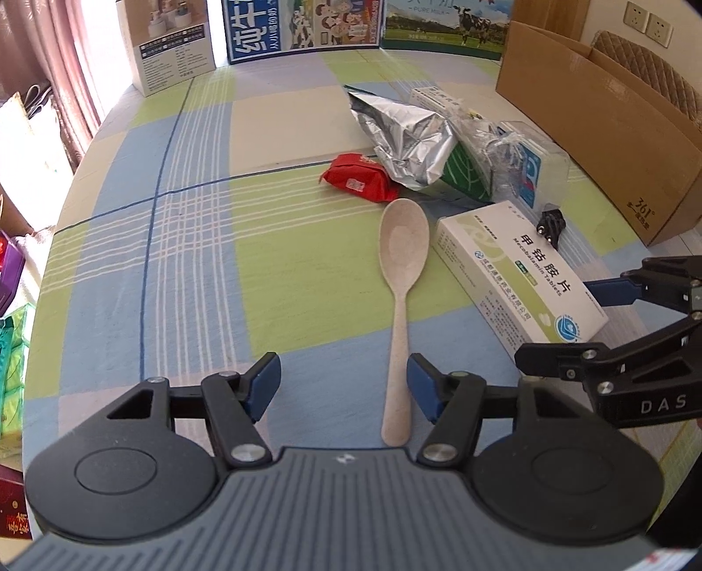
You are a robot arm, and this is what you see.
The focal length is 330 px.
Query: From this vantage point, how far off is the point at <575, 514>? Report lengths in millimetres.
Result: 35 mm
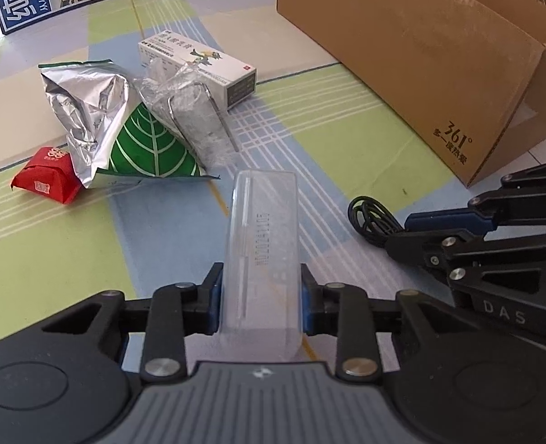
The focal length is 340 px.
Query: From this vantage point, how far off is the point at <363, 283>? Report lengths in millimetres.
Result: 189 mm
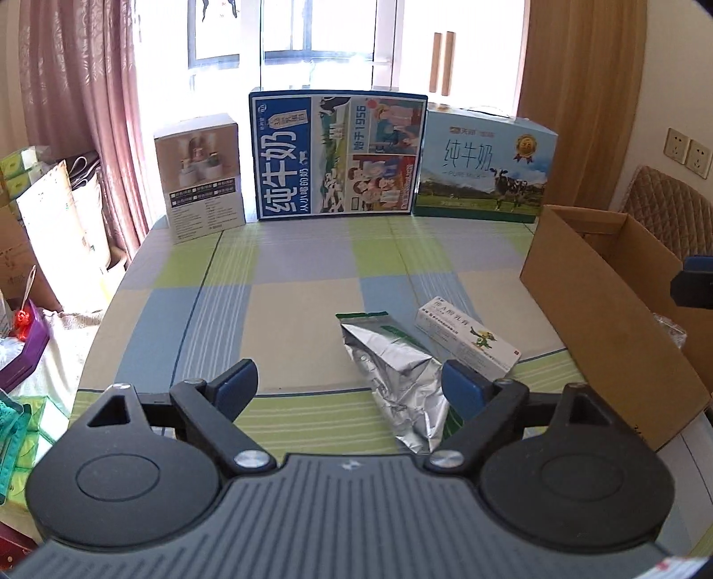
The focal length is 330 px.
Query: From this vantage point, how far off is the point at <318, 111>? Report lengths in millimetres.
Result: 456 mm
